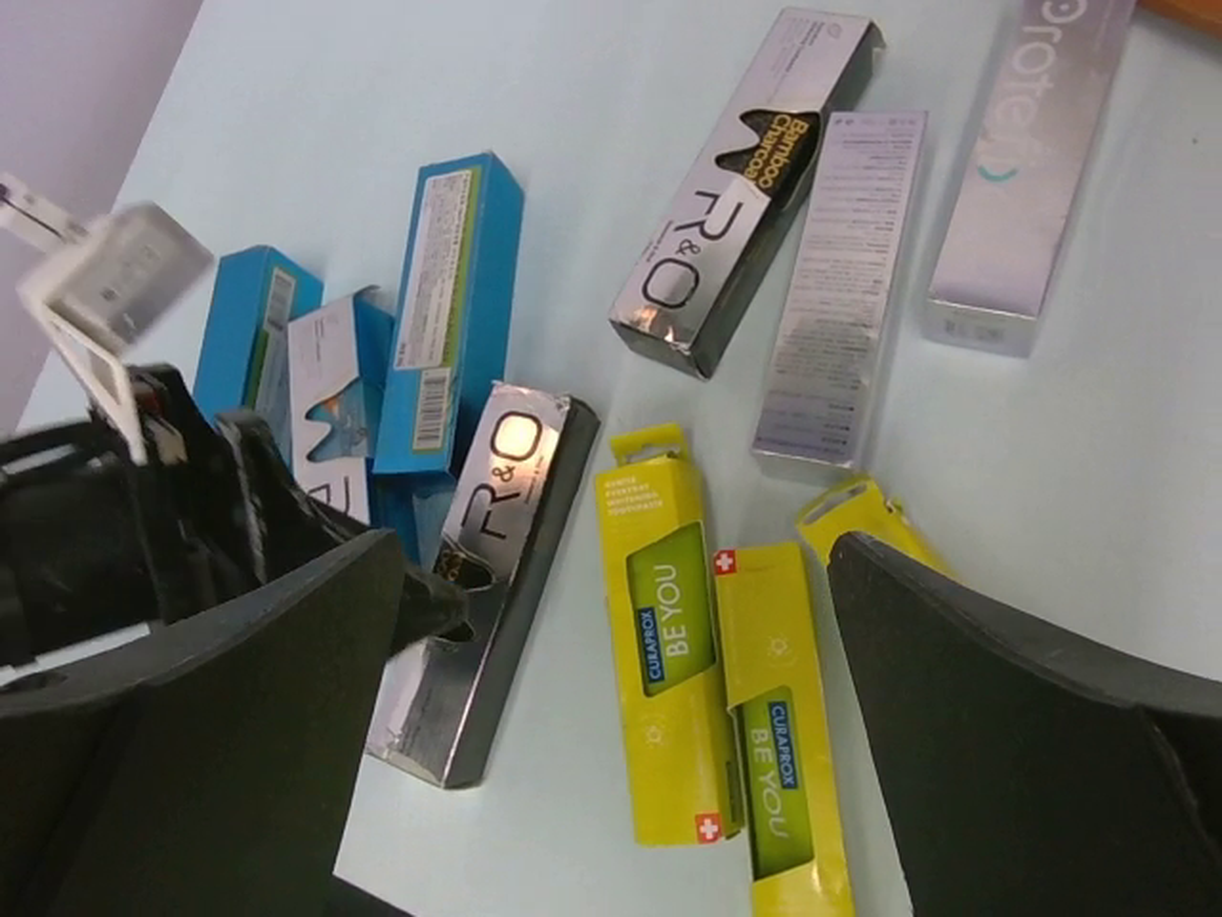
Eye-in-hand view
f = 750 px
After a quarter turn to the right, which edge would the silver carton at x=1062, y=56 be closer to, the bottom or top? bottom
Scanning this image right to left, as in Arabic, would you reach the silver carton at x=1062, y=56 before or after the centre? before
